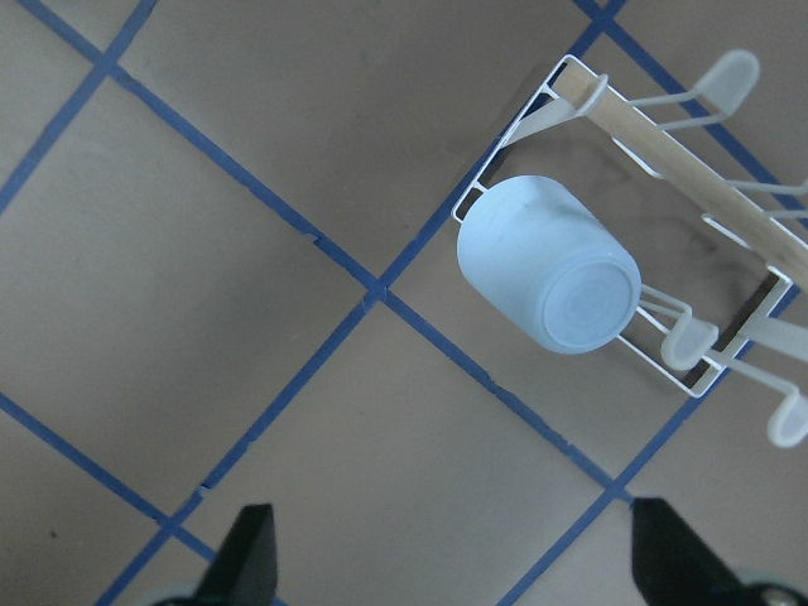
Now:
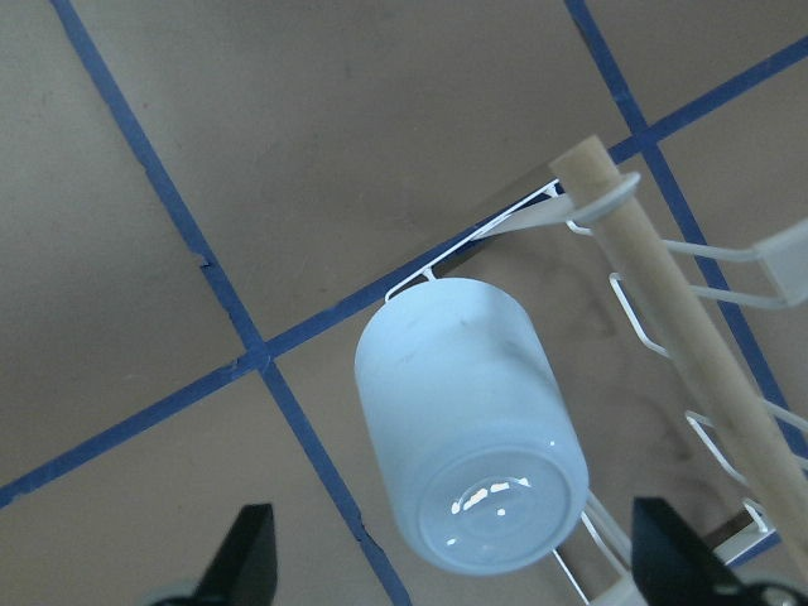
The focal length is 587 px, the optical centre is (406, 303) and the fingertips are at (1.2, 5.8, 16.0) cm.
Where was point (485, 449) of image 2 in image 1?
[570, 270]
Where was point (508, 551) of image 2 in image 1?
[602, 328]
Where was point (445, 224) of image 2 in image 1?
[475, 144]
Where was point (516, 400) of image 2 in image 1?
[579, 237]
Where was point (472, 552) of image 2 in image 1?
[581, 336]
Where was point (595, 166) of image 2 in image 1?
[579, 80]
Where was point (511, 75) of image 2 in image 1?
[485, 11]
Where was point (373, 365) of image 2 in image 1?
[477, 256]
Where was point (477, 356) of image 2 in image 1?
[544, 221]
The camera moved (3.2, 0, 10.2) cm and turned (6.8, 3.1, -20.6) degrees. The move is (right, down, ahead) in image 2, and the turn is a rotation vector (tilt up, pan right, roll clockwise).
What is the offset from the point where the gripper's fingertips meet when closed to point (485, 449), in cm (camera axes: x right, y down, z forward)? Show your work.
Match in image 1: (570, 270)
Lens distortion: small
Without the rotation = (570, 270) rotated by (-6.8, -3.1, 20.6) degrees = (526, 392)
Parallax in y = 392 - 449 = -57 px
Pixels from centre = 392 - 303 = 89 px
Depth = (focal length * move down - pixels from centre * move ahead) / parallax = (587 * 0 - 89 * 10.2) / (-57) = (0 - 907.8) / (-57) = -907.8 / (-57) = 15.9 cm
Right of the camera = (x - centre x) * depth / focal length = (485 - 406) * 15.9 / 587 = 2.1 cm
Down from the camera = (y - centre y) * depth / focal length = (449 - 303) * 15.9 / 587 = 4.0 cm
From the fingertips = (right, down, depth) - fingertips = (2.1, 4.0, 15.9) - (1.2, 5.8, 16.0) = (0.9, -1.8, -0.1) cm
Would closing now pinch that exact spot? maybe
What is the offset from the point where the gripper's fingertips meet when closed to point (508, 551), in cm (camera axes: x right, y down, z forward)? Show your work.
Match in image 1: (602, 328)
Lens distortion: small
Without the rotation = (602, 328) rotated by (-6.8, -3.1, 20.6) degrees = (538, 458)
Parallax in y = 458 - 551 = -93 px
Pixels from centre = 458 - 303 = 155 px
Depth = (focal length * move down - pixels from centre * move ahead) / parallax = (587 * 0 - 155 * 10.2) / (-93) = (0 - 1581) / (-93) = -1581 / (-93) = 17.0 cm
Right of the camera = (x - centre x) * depth / focal length = (508 - 406) * 17.0 / 587 = 3.0 cm
Down from the camera = (y - centre y) * depth / focal length = (551 - 303) * 17.0 / 587 = 7.2 cm
From the fingertips = (right, down, depth) - fingertips = (3.0, 7.2, 17.0) - (1.2, 5.8, 16.0) = (1.8, 1.4, 1.0) cm
Would closing now pinch that exact spot? maybe
